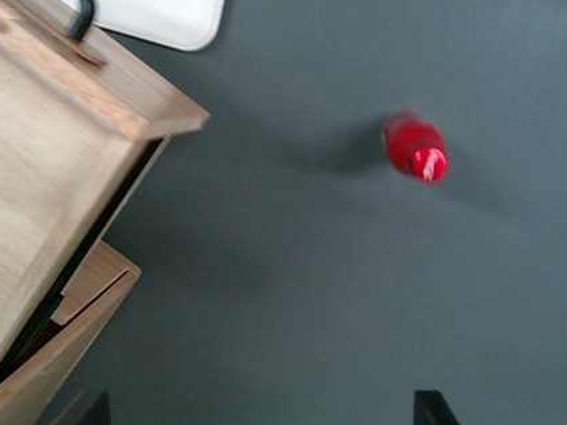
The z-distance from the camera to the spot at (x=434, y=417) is 0.119 m.
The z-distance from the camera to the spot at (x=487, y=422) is 0.668 m.
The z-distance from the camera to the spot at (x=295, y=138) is 0.591 m.
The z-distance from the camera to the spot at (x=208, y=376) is 0.688 m.
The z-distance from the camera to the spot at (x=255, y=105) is 0.584 m.
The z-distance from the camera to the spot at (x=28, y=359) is 0.417 m.
